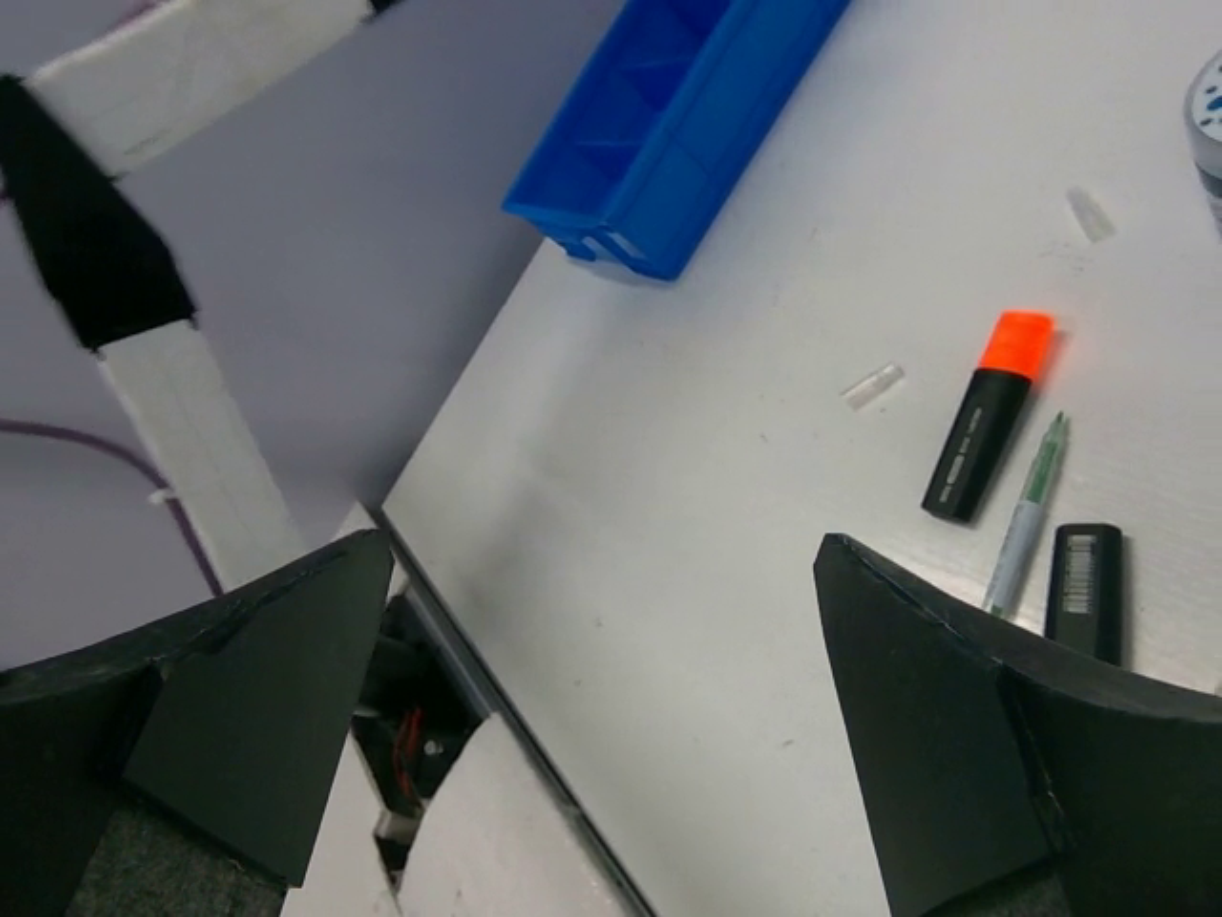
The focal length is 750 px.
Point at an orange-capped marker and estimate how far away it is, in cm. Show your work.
Location: (1016, 352)
Opposite edges: (945, 519), (1031, 312)
Size in the image = √((1031 - 945)² + (519 - 312)²) = 224 px
Actual size ≈ 10.6 cm
Depth = focal length · actual size / size in the image = 750 · 10.6 / 224 = 35.5 cm
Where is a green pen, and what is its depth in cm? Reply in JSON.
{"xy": [1020, 543], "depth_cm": 31.6}
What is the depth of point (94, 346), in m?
0.402
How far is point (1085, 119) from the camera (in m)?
0.390
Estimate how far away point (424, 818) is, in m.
0.518
